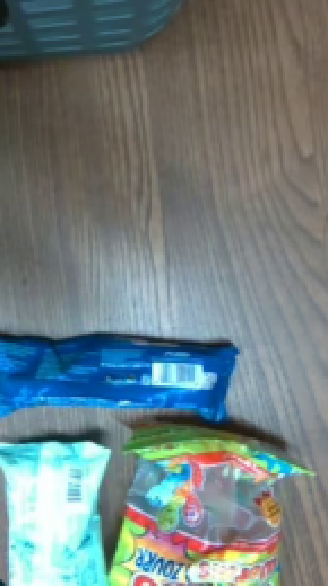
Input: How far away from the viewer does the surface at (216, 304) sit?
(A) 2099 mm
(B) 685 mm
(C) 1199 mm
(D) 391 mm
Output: D
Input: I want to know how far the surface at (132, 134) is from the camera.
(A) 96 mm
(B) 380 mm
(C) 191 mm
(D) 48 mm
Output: B
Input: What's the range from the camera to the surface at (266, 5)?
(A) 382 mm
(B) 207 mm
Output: A
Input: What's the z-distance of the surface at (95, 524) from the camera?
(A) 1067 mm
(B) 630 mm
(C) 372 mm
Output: C
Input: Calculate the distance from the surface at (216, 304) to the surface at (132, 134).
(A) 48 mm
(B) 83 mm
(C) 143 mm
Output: C
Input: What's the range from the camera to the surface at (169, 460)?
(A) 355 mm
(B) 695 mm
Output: A
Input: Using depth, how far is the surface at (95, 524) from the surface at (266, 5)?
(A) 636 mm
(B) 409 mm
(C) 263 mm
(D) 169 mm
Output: B
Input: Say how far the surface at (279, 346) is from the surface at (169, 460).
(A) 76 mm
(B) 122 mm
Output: B
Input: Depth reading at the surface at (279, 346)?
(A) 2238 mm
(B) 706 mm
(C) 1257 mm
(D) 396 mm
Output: D
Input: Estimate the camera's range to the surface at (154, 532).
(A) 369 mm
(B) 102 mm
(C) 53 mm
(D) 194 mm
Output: A
